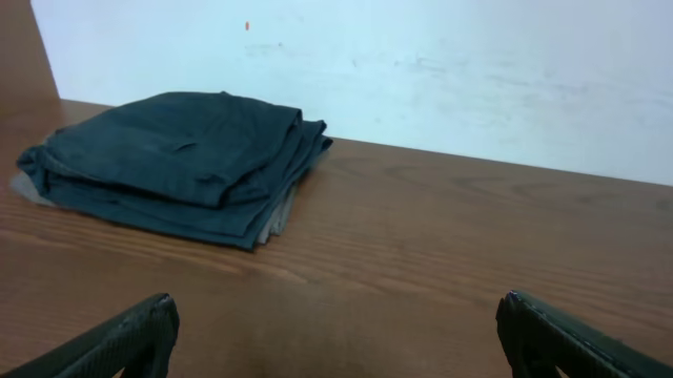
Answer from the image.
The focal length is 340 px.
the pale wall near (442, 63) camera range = 52.6 centimetres
